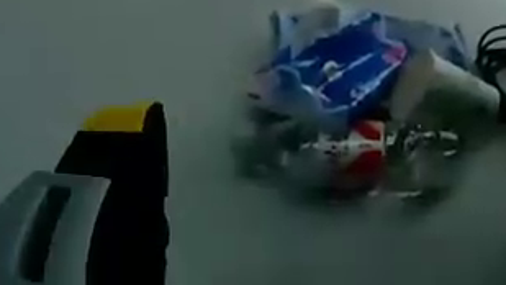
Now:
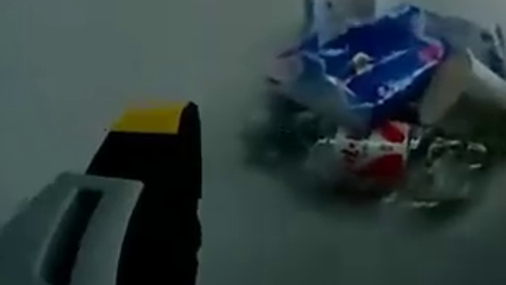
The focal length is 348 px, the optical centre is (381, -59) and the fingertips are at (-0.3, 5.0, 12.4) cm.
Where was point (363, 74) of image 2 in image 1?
[334, 80]
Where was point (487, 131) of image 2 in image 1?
[455, 121]
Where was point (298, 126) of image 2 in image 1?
[282, 135]
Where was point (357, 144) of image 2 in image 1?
[338, 145]
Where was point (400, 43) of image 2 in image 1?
[365, 48]
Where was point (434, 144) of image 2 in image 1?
[409, 138]
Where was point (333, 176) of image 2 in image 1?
[318, 177]
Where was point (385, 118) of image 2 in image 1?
[360, 118]
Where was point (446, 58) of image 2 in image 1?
[408, 57]
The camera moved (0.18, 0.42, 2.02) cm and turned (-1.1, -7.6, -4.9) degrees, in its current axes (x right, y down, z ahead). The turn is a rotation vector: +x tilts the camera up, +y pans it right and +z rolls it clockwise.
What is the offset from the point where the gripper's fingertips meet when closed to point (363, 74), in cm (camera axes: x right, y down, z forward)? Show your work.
Match in image 1: (334, 80)
Lens distortion: small
Corrected for the turn = (334, 80) rotated by (1.1, 7.6, 4.9) degrees = (369, 68)
Parallax in x = 369 − 363 = 6 px, too small to triangulate
Depth ≈ 23.0 cm
Right of the camera ≈ -1.2 cm
Down from the camera ≈ 9.2 cm
Offset = (right, down, depth) − fingertips = (-1.2, 9.2, 23.0) − (-0.3, 5.0, 12.4) = (-0.9, 4.2, 10.6) cm
Between the fingers? no
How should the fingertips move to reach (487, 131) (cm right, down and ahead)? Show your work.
Match in image 1: (455, 121)
Lens distortion: too large to triangulate
Depth ≈ 24.1 cm
Right of the camera ≈ 8.6 cm
Down from the camera ≈ 15.3 cm
Offset = (right, down, depth) − fingertips = (8.6, 15.3, 24.1) − (-0.3, 5.0, 12.4) = (8.9, 10.3, 11.7) cm
Between the fingers? no
